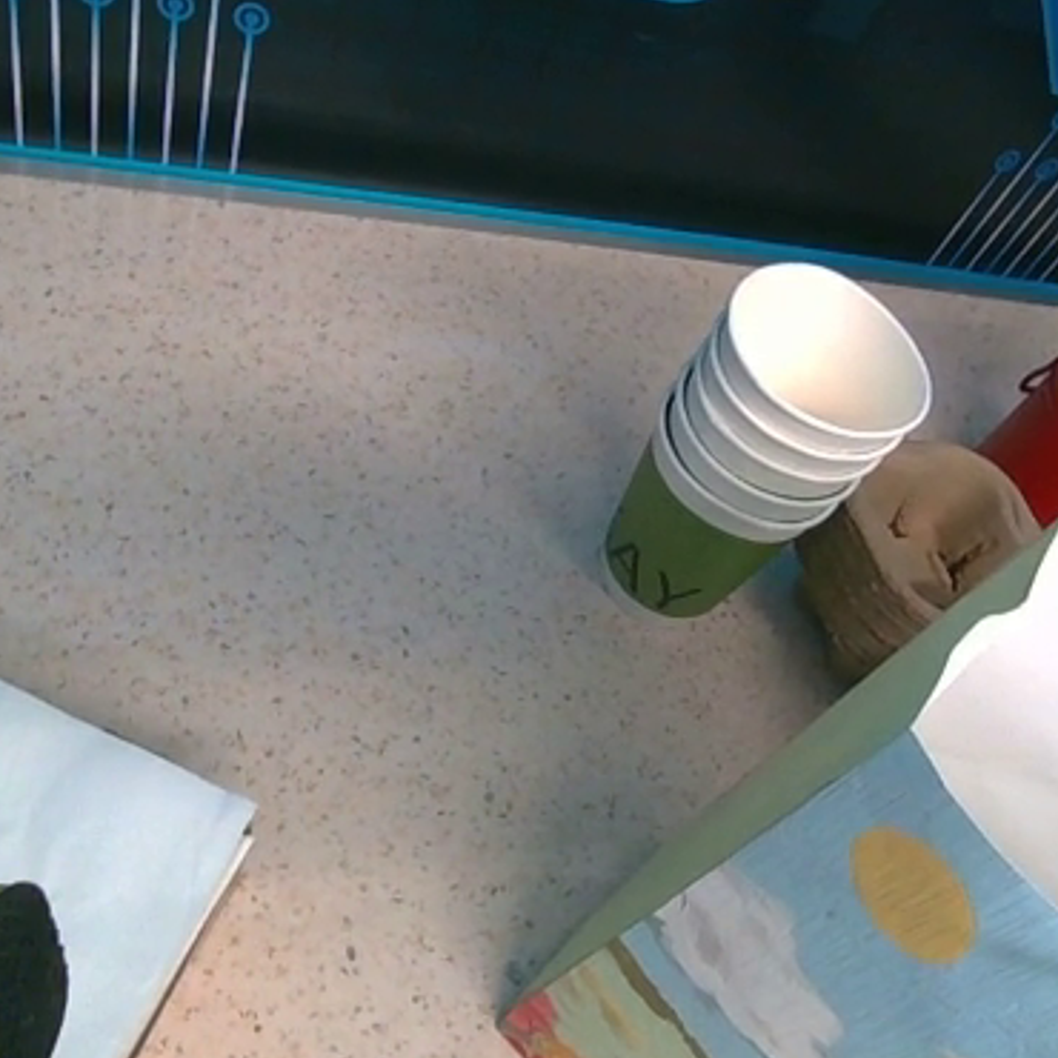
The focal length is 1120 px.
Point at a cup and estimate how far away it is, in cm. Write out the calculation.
Position in the image: (824, 370)
Endpoints: (757, 269), (877, 450)
Apparent size = sqrt((877 - 757)^2 + (450 - 269)^2) = 217 px
Actual size ≈ 8.8 cm
Depth = focal length * actual size / apparent size = 1120 * 8.8 / 217 = 45.4 cm
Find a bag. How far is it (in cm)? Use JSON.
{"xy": [839, 1010], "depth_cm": 25.7}
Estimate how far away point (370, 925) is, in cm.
42.4
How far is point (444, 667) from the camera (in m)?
0.496
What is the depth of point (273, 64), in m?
0.589
